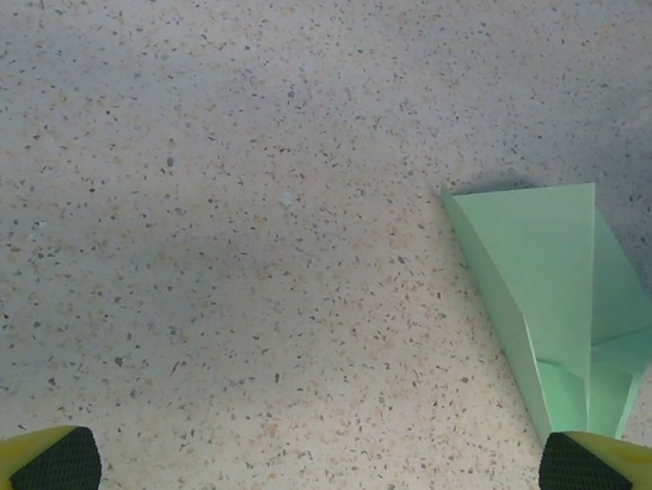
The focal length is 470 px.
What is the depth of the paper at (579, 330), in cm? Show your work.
Physical span ≈ 15.5 cm
Edges: (522, 190), (621, 432)
Span in the image = √((621 - 522)² + (432 - 190)²) = 261 px
Distance from the camera = focal length · physical span / span in the image = 470 · 15.5 / 261 = 27.9 cm
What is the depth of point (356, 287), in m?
0.252
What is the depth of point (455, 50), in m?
0.325
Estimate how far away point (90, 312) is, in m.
0.212
